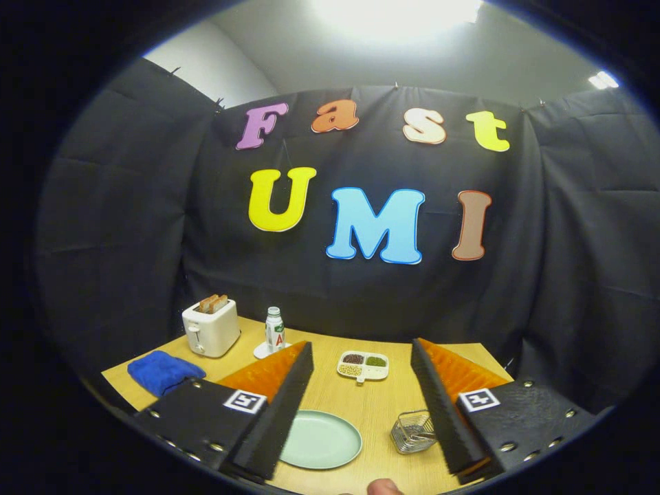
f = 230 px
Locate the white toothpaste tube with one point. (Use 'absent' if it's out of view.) absent
